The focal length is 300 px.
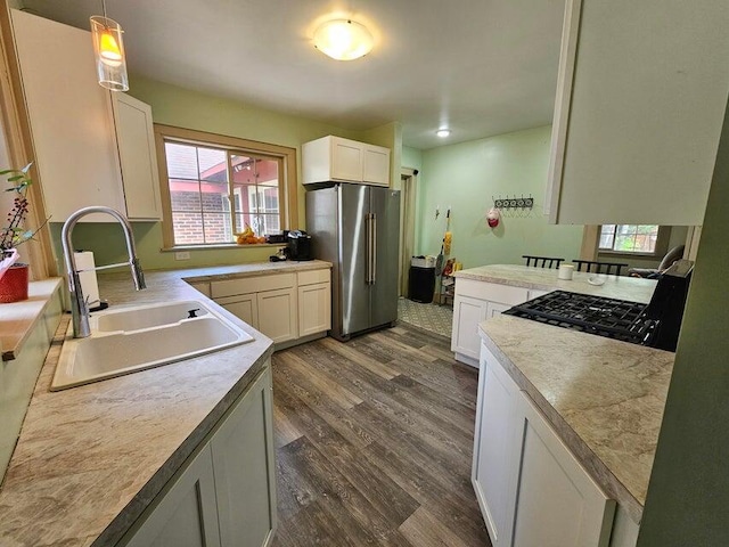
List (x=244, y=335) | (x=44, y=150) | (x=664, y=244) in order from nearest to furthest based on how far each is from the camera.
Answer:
(x=244, y=335)
(x=44, y=150)
(x=664, y=244)

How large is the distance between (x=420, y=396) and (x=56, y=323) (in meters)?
2.18

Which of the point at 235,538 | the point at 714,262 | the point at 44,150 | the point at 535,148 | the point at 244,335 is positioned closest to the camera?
the point at 714,262

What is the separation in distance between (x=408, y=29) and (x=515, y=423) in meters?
2.22

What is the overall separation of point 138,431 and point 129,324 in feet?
3.64

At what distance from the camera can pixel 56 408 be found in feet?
2.45

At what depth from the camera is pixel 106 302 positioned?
1570mm

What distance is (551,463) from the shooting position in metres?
0.80

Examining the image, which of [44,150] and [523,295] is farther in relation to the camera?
[523,295]

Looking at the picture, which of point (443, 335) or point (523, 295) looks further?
point (443, 335)

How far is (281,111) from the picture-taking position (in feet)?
10.8

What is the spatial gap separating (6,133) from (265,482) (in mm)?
1822

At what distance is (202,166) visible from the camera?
303 centimetres

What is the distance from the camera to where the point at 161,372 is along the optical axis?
3.04 ft

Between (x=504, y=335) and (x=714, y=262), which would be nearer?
(x=714, y=262)

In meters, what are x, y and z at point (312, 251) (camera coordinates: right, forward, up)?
(-0.61, 3.57, 0.26)

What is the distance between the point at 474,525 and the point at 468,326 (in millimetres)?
1619

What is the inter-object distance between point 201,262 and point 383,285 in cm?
200

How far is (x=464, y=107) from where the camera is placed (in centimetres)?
321

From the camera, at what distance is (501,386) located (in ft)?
3.77

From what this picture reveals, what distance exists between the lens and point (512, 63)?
230 cm

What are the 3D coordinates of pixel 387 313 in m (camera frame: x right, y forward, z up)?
(0.29, 3.79, -0.50)

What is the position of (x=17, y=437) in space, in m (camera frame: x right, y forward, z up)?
(-0.74, 0.65, -0.35)
